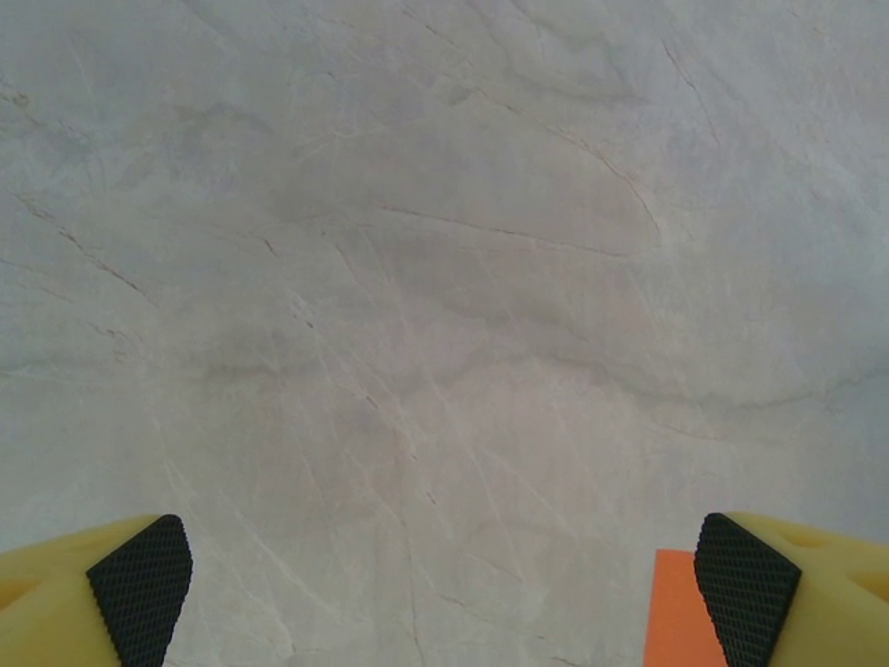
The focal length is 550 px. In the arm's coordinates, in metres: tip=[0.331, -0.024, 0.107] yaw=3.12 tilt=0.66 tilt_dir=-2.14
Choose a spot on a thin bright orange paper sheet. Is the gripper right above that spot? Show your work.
Thin bright orange paper sheet: at (681, 639)
Going straight down, the gripper lands at: (335, 469)
Gap right in the image: about 0.142 m
Gap up in the image: about -0.077 m
Image right, in the arm's axes = (cos(yaw), sin(yaw)) = (cos(3.12), sin(3.12)) = (-1.000, 0.022)
Image up, in the arm's axes = (-sin(yaw), cos(yaw)) = (-0.022, -1.000)
Move = gap right * image right + gap up * image up = 0.142 * (-1.000, 0.022) + (-0.077) * (-0.022, -1.000) = (-0.140, 0.080) m
New position = tip + move = (0.331, -0.024) + (-0.140, 0.080) = (0.191, 0.056) m
Length of the move = sqrt((-0.140)^2 + 0.080^2) = 0.161 m
Lined up (within 0.02 m)? 0.161 >= 0.02, so no
